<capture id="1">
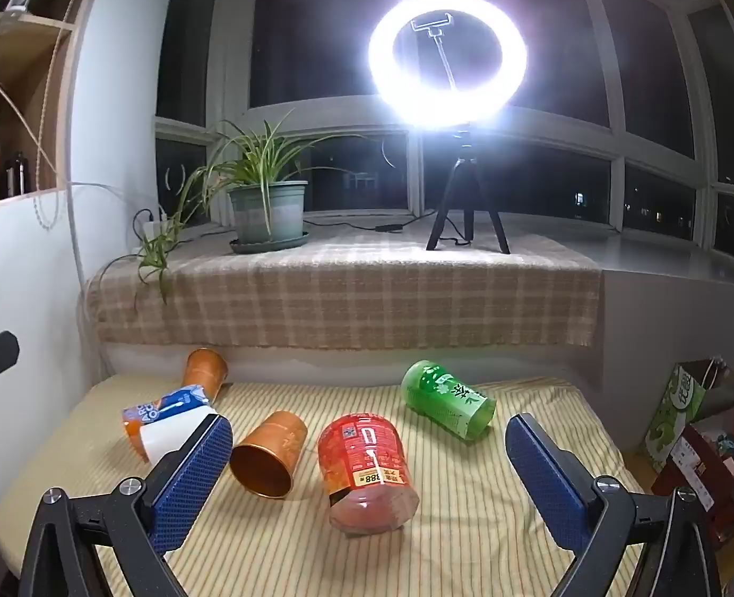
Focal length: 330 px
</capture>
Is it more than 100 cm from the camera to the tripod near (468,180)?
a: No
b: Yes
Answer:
a
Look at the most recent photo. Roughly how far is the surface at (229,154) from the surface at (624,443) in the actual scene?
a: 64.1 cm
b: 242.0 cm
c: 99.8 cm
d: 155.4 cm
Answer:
d
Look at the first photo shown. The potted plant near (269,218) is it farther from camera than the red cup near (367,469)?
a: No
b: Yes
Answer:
b
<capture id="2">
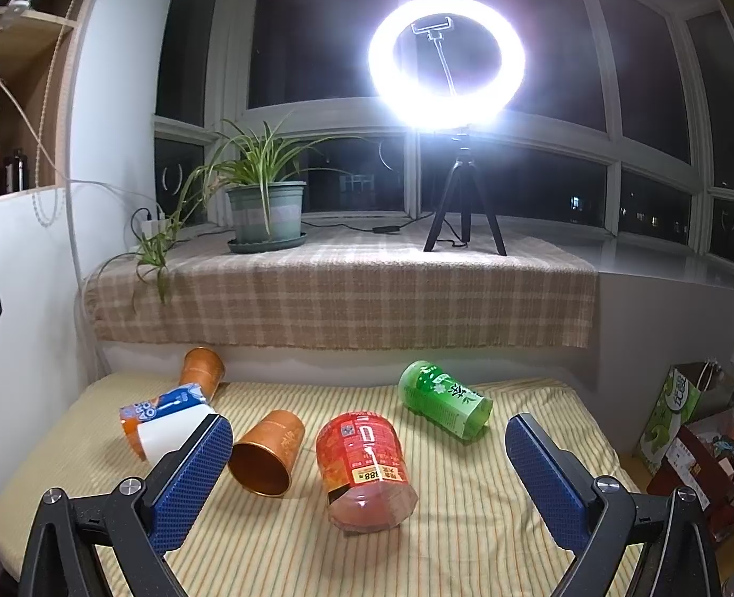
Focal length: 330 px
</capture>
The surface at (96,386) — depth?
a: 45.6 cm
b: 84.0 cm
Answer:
a
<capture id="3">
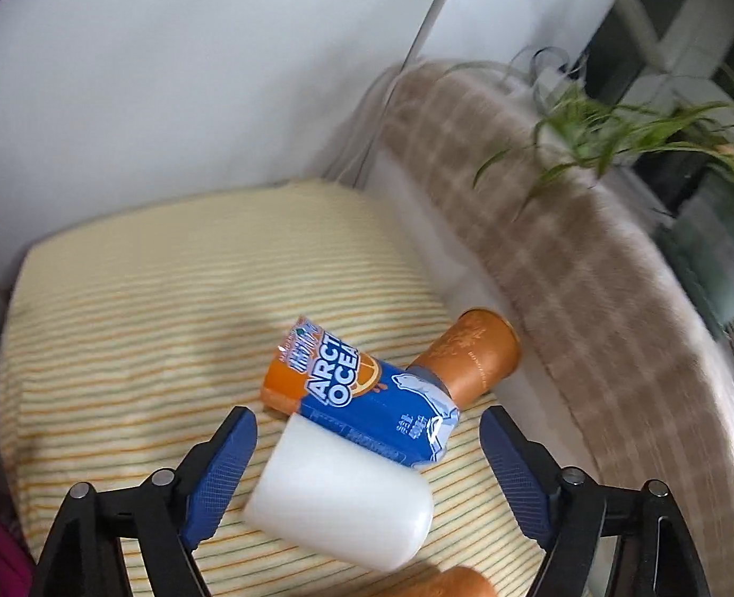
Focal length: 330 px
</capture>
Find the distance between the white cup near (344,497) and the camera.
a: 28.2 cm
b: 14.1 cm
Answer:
b
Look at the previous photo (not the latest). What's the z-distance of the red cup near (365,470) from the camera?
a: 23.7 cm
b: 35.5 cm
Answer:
a
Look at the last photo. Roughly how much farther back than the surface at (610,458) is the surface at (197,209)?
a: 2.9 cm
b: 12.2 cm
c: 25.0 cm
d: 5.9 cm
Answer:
b
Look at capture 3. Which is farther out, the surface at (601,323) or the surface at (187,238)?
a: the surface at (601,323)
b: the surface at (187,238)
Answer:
b
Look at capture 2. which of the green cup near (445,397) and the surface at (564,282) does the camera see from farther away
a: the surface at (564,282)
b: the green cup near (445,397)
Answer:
a
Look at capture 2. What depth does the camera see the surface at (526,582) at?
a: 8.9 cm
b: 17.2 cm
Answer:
b
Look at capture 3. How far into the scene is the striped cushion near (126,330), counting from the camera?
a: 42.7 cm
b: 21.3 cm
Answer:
b
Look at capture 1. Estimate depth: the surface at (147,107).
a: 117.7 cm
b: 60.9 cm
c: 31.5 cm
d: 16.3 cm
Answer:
b
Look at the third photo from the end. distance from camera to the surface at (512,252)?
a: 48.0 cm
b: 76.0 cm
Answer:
a
